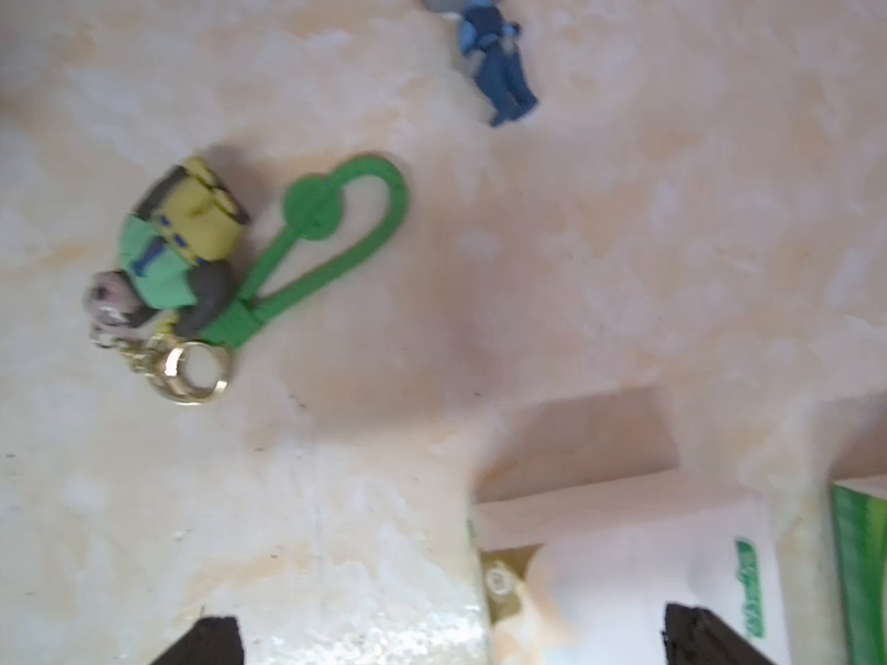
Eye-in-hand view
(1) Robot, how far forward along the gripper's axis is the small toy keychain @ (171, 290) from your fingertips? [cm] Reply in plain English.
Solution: Around 9.6 centimetres forward.
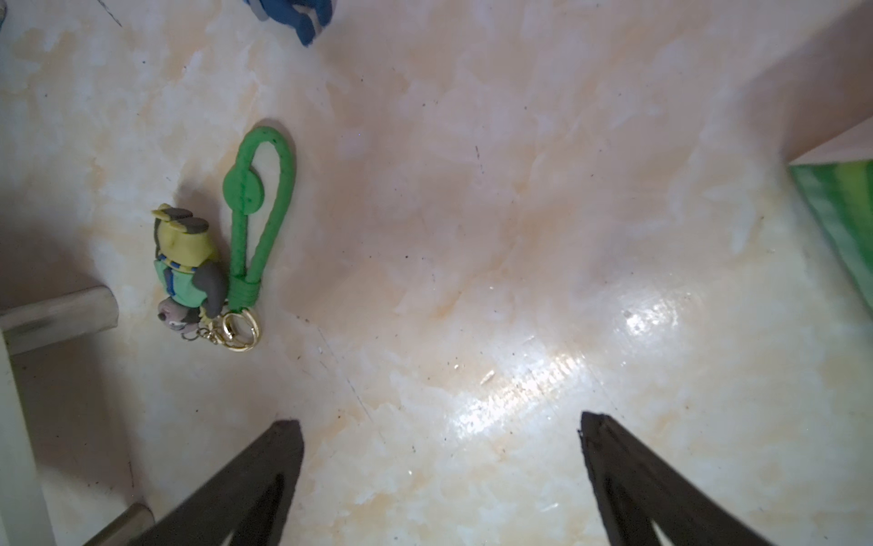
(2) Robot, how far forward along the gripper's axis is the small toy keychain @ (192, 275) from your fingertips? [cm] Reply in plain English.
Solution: Around 7.6 centimetres forward.
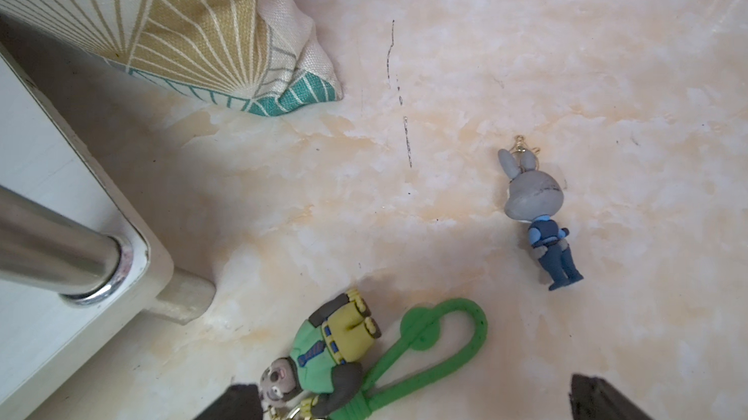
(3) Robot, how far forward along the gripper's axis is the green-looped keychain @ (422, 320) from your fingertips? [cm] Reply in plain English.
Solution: Around 8.4 centimetres forward.
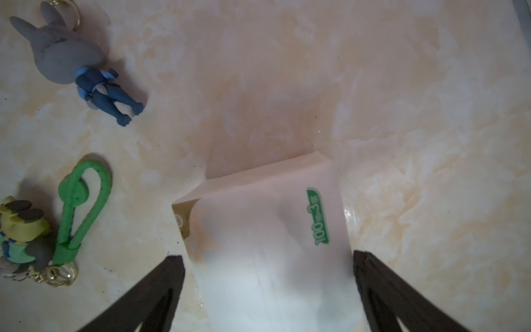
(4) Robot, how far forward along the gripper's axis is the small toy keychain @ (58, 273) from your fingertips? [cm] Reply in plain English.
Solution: Around 4.2 centimetres forward.
